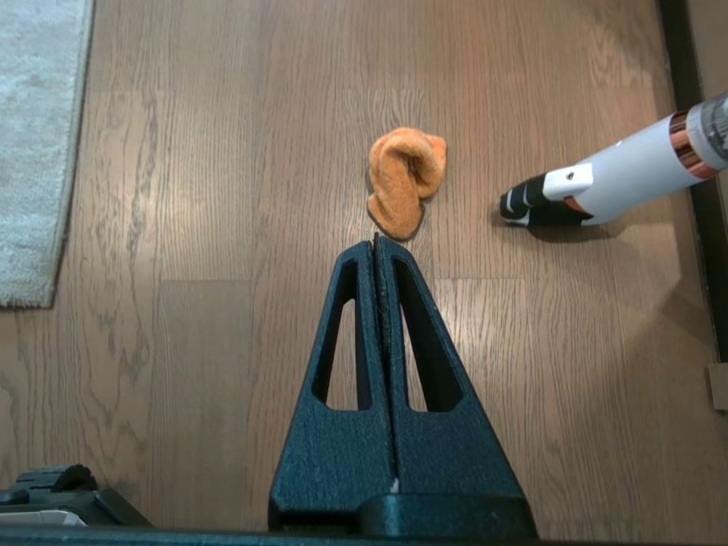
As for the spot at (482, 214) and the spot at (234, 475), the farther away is the spot at (482, 214).
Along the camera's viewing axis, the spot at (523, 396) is 659 millimetres out.
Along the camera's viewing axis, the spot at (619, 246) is 711 millimetres out.
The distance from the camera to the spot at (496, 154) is 733 millimetres.
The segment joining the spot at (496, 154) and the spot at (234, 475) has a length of 580 millimetres.
